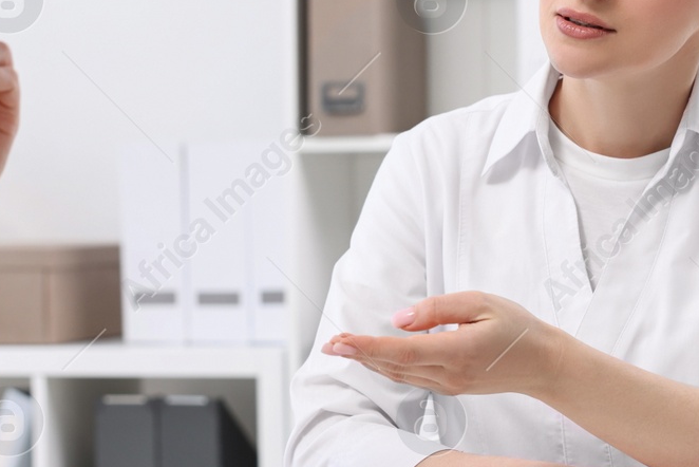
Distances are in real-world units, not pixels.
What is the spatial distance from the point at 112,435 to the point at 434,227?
1.32 m

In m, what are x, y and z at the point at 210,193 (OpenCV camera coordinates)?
(-0.26, -0.07, 2.64)

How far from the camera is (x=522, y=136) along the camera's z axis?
151 cm

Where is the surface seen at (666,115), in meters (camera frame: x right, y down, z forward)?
(0.33, -0.12, 1.51)

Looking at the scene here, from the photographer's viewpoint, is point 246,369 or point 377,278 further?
point 246,369

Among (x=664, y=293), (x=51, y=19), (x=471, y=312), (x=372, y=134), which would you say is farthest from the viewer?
(x=51, y=19)

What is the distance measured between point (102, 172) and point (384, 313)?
174 cm

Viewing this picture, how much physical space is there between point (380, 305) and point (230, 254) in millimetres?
1249

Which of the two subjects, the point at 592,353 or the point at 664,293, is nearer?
the point at 592,353

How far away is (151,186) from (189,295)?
0.71ft

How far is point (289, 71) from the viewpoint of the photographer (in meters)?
2.55

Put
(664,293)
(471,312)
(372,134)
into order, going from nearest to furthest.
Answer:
(471,312)
(664,293)
(372,134)

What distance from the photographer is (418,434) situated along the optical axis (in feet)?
4.75

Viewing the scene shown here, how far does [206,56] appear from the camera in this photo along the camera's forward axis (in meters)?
3.02

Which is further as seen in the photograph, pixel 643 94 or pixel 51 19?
pixel 51 19

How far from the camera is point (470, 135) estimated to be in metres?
1.55

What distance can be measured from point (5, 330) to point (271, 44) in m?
0.82

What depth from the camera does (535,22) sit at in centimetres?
256

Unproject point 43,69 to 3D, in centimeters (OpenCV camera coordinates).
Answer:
(-67, -36, 308)

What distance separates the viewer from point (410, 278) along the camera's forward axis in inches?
57.7

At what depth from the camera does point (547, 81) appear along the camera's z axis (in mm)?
1536

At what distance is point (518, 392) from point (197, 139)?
1.93m

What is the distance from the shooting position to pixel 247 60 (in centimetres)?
300
